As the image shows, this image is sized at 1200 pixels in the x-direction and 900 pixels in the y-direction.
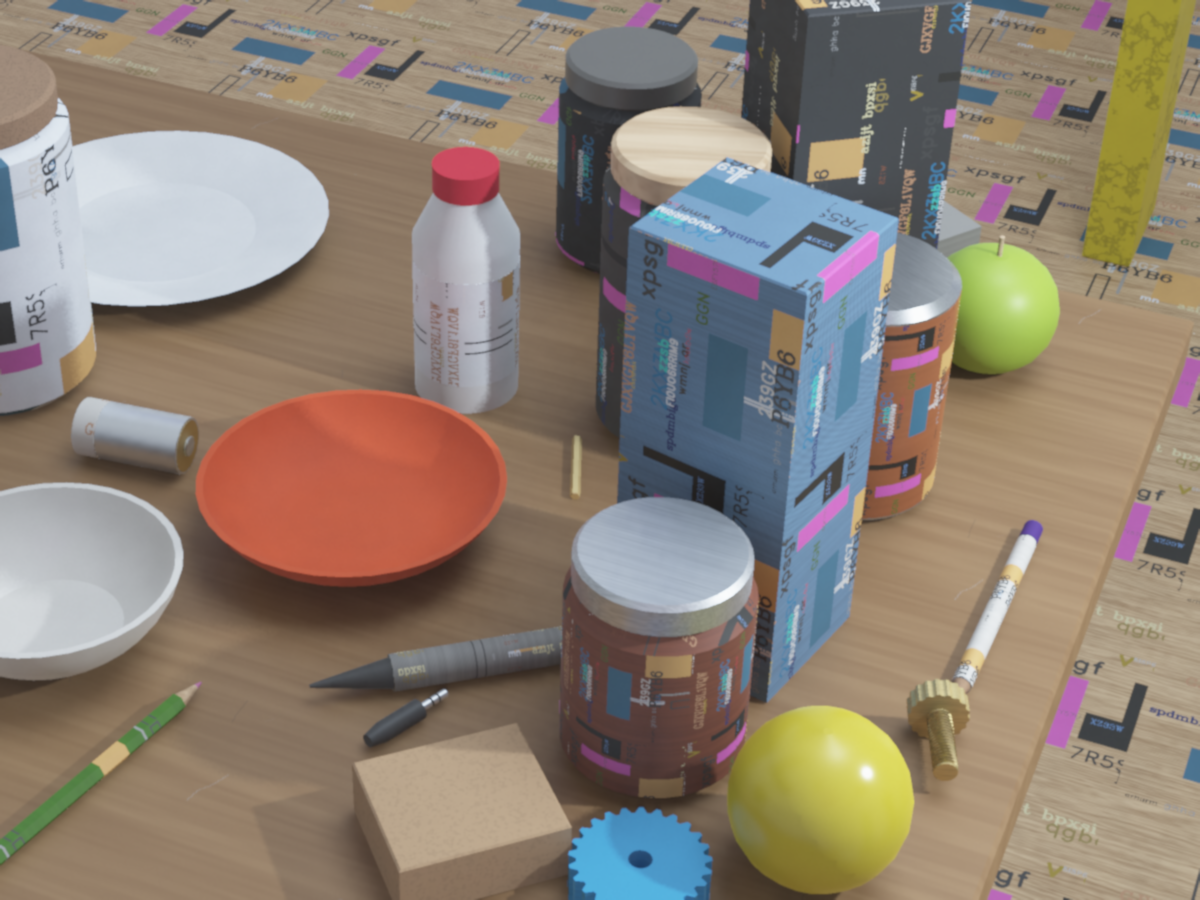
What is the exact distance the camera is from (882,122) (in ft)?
3.260

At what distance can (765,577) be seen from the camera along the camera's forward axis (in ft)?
2.901

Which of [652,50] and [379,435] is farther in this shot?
[652,50]

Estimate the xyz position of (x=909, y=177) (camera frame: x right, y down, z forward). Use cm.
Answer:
(13.6, -12.0, 101.4)

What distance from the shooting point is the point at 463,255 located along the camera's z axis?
1023 millimetres

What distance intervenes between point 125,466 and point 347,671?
18.3cm

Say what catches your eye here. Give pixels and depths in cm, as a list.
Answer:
- marker [453,662]: 91.4 cm

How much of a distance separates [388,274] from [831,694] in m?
0.365

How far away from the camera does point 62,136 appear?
100.8 cm

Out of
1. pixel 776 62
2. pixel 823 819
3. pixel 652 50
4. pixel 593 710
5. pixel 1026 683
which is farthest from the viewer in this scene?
pixel 652 50

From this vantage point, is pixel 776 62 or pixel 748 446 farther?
pixel 776 62

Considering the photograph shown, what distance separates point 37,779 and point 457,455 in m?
0.242

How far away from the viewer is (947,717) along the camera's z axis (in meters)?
0.893

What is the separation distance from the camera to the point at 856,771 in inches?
31.55

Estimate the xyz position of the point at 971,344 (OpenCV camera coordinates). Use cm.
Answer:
(17.4, -4.9, 108.2)

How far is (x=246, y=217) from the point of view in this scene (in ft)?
3.938

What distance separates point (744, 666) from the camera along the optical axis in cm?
85.2

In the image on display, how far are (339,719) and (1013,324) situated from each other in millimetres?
377
